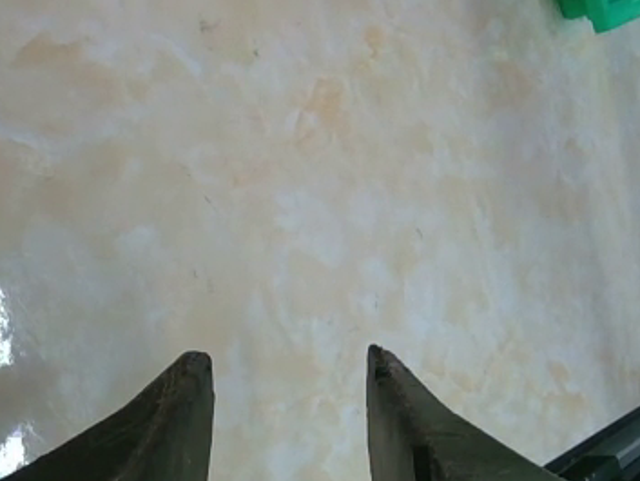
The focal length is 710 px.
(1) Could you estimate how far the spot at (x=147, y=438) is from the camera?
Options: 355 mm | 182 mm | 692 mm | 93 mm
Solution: 93 mm
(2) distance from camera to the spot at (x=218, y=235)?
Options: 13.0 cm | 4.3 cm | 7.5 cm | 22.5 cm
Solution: 22.5 cm
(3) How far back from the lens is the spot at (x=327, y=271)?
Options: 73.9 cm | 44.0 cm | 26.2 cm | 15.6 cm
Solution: 26.2 cm
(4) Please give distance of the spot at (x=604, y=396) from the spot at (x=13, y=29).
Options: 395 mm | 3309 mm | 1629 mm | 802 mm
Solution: 395 mm
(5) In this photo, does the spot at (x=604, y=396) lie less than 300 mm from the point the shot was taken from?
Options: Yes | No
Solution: No
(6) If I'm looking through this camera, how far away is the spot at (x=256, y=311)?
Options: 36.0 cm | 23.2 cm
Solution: 23.2 cm
